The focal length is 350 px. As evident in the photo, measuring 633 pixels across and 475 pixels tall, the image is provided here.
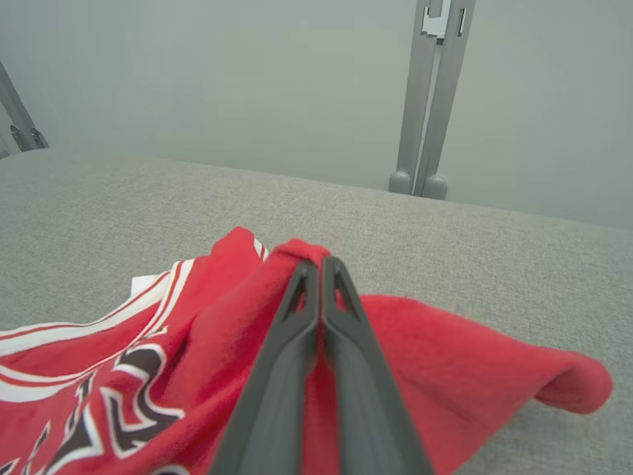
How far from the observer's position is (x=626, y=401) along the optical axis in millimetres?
200

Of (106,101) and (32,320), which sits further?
(106,101)

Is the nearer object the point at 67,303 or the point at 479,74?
the point at 67,303

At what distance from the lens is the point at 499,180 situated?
61.9 centimetres

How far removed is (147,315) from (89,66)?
749mm

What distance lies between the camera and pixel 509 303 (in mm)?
256

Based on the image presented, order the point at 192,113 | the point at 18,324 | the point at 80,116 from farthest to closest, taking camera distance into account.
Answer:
1. the point at 80,116
2. the point at 192,113
3. the point at 18,324

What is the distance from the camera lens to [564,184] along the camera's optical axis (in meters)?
0.585

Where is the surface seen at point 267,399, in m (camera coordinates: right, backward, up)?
(-0.009, -0.062, -0.029)

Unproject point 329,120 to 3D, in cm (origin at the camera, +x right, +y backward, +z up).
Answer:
(2.6, -64.6, 21.5)

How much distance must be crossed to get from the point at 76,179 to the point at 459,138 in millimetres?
573

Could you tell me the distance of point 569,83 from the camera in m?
0.497

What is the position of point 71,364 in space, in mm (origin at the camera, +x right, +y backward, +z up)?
(-154, -214, -80)

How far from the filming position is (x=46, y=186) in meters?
0.408

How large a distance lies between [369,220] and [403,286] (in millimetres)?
92

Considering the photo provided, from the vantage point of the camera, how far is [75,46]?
709mm

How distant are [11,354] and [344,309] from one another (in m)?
0.250

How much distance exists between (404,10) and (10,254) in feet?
1.874

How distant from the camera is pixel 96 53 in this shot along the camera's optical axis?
70.6cm

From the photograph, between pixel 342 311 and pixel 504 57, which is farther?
pixel 504 57

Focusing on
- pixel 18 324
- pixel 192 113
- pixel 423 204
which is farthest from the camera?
pixel 192 113

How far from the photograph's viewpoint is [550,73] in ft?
1.635

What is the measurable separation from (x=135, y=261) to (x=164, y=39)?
54.0 cm
